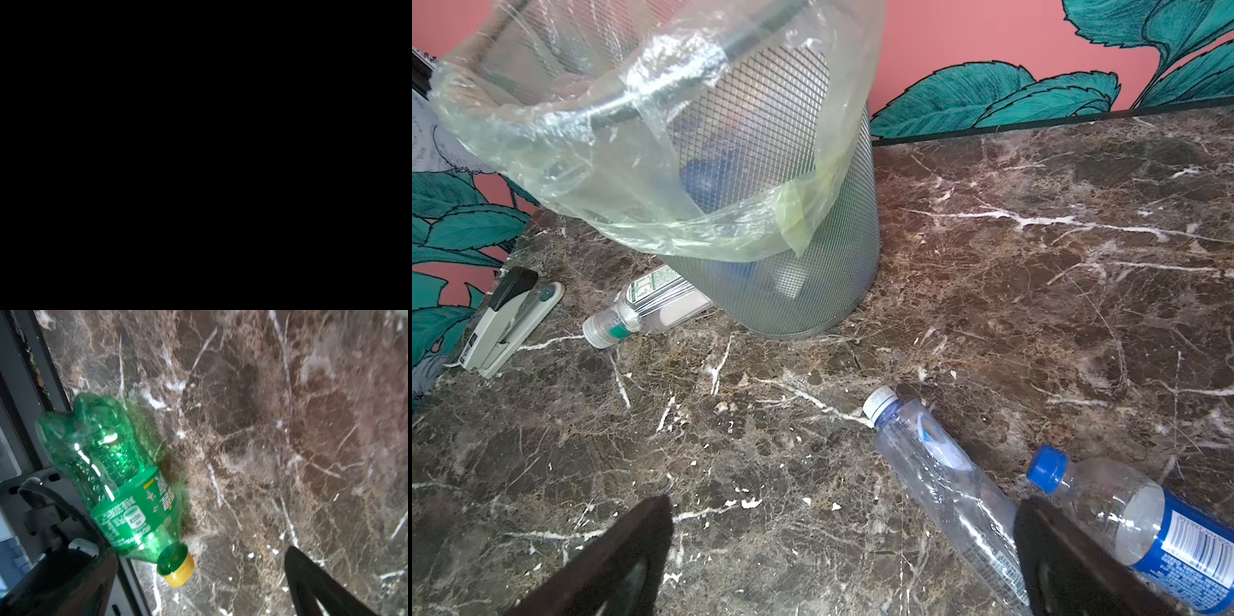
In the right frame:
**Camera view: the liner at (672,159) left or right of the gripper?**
Left

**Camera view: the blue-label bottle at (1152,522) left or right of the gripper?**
Right

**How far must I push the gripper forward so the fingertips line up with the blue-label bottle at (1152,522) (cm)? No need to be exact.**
8 cm

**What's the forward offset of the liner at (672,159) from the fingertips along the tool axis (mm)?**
119 mm

